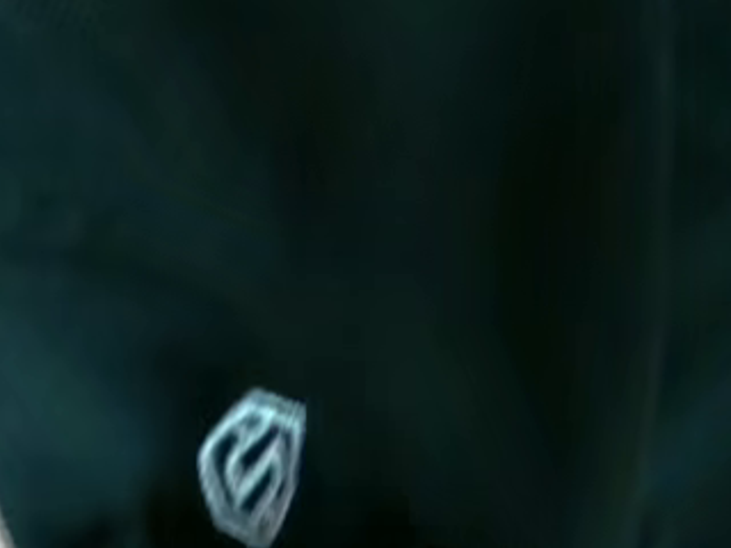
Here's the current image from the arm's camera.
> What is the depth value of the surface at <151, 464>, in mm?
120
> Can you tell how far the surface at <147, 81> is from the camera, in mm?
109
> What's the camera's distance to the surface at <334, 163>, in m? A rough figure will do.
0.12
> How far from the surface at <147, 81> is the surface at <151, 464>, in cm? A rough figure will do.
6
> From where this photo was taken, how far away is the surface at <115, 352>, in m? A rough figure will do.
0.12
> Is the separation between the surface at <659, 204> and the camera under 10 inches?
Yes
